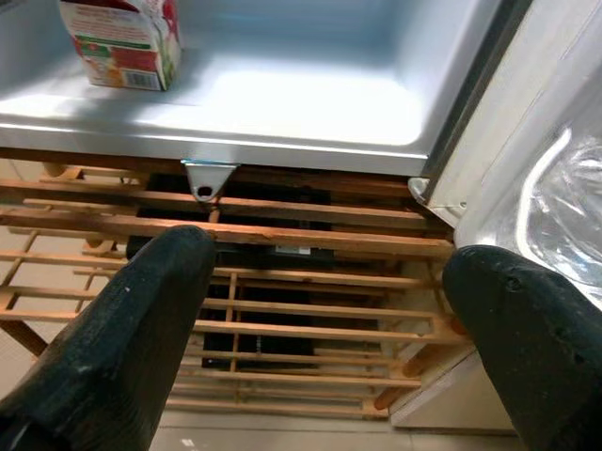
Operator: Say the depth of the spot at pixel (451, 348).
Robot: About 52.0 centimetres.
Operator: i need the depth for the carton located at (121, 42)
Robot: About 31.1 centimetres.
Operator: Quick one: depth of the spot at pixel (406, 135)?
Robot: About 34.1 centimetres.
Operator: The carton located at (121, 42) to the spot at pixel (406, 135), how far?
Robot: About 25.3 centimetres.
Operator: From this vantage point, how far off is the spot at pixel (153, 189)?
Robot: About 34.2 centimetres.
